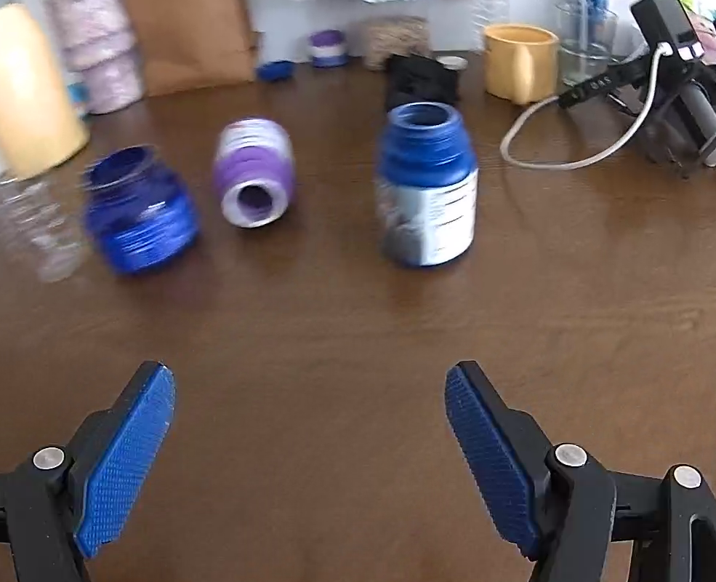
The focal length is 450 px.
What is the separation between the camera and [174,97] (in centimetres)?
62.4

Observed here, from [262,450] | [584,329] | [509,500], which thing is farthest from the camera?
[584,329]

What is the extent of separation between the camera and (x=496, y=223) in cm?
32.7

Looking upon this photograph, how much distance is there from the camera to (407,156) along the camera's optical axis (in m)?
0.251

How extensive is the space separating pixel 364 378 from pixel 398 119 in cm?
15.1

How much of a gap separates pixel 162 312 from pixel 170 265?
4.9 centimetres

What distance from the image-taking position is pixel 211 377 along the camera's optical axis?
25.5cm

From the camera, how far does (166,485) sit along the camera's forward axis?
8.13 inches

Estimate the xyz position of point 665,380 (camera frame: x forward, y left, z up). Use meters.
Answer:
(0.216, -0.182, -0.057)

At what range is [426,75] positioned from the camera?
0.453 meters

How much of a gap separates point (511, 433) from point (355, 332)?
18.9 cm

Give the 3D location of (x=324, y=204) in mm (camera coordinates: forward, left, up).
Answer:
(365, 27, 71)

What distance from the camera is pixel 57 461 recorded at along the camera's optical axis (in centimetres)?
6.5

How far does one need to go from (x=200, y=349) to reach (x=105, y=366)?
0.229 ft

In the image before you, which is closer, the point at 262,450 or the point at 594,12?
the point at 262,450

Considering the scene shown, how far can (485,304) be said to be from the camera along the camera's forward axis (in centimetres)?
27.5

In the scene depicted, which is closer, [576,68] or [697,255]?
[697,255]

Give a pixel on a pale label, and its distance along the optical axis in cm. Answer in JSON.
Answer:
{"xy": [436, 223], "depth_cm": 27.2}
